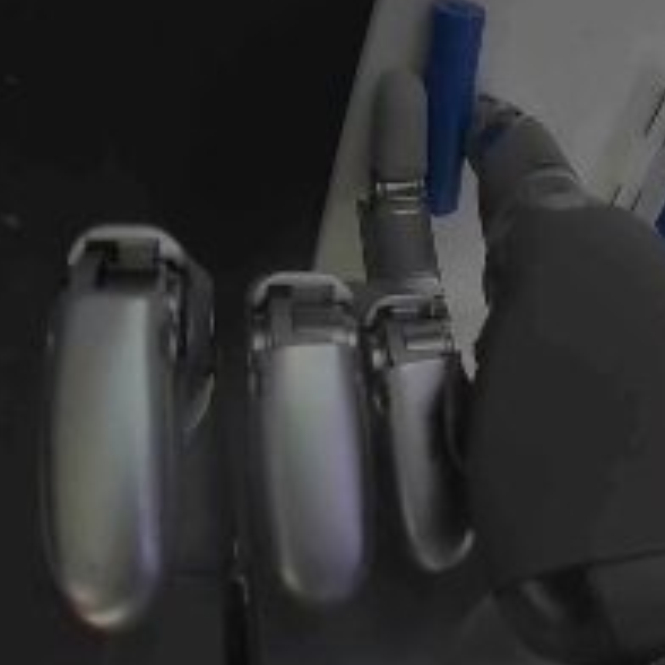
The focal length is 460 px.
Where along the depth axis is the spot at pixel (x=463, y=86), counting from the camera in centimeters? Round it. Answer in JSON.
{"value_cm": 11}
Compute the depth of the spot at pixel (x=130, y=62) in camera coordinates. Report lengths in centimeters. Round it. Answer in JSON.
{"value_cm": 10}
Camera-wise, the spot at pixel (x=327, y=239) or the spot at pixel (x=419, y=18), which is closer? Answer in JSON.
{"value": "spot at pixel (x=419, y=18)"}
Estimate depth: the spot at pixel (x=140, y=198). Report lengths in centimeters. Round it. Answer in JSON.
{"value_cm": 12}
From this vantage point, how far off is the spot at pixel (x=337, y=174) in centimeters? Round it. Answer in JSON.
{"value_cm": 13}
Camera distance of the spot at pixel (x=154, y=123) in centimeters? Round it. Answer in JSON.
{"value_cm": 11}
